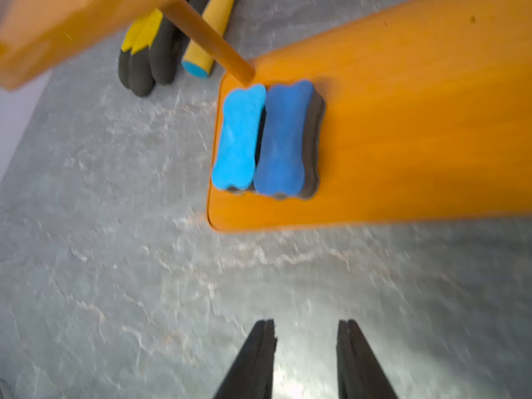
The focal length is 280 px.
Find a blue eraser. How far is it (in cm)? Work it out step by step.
Location: (243, 104)
Edge pixels: (230, 190), (247, 88)
Size in pixels = √((247 − 230)² + (190 − 88)²) = 103 px
Actual size ≈ 6.9 cm
Depth = focal length × actual size / size in pixels = 280 × 6.9 / 103 = 18.8 cm
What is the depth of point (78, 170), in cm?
34.3
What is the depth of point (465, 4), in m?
0.17
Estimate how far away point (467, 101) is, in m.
0.16
